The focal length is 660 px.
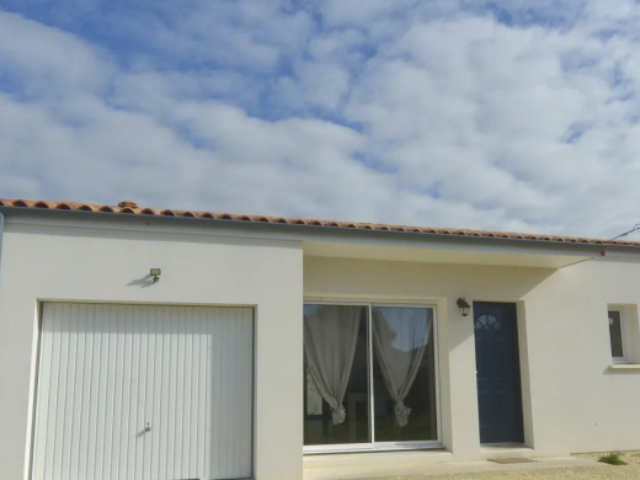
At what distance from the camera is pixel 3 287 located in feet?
20.5

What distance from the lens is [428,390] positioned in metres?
8.39

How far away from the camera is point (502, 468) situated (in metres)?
7.19

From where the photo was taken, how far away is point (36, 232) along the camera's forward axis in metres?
6.45

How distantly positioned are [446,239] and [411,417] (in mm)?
2427

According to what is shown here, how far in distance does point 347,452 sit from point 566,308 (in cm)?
359

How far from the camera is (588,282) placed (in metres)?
9.01

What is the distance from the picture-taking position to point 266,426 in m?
6.55

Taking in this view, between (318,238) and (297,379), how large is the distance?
1.58 m

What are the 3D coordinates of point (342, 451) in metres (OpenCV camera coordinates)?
(0.29, 2.63, 7.92)

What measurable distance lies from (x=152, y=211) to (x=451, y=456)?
4.63 meters

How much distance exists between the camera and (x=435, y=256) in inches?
321

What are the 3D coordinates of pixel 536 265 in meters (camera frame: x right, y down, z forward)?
(2.89, 0.36, 8.71)

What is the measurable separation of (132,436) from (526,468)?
432 cm

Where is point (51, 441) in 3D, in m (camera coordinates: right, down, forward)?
(-2.57, 1.94, 6.17)

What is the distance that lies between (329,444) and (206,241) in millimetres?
3022

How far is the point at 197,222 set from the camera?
269 inches

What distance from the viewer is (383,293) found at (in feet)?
27.1
